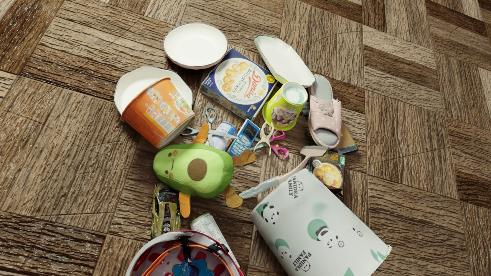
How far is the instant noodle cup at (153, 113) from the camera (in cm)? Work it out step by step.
Opposite edges: (136, 131), (179, 92)
True span ≈ 13.6 cm
Span in the image = √((179 − 136)² + (131 − 92)²) = 58 px
Focal length ≈ 350 px
Distance = focal length × true span / span in the image = 350 × 13.6 / 58 = 82.1 cm
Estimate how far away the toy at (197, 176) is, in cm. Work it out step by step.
Opposite edges: (178, 202), (255, 156)
True span ≈ 20.9 cm
Span in the image = √((255 − 178)² + (202 − 156)²) = 90 px
Distance = focal length × true span / span in the image = 350 × 20.9 / 90 = 81.3 cm
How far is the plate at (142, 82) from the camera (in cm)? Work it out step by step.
Opposite edges: (113, 97), (191, 90)
True span ≈ 21.0 cm
Span in the image = √((191 − 113)² + (97 − 90)²) = 78 px
Distance = focal length × true span / span in the image = 350 × 21.0 / 78 = 94.2 cm
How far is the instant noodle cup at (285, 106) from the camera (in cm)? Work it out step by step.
Opposite edges: (303, 87), (269, 124)
True span ≈ 14.6 cm
Span in the image = √((303 − 269)² + (124 − 87)²) = 50 px
Distance = focal length × true span / span in the image = 350 × 14.6 / 50 = 102.2 cm
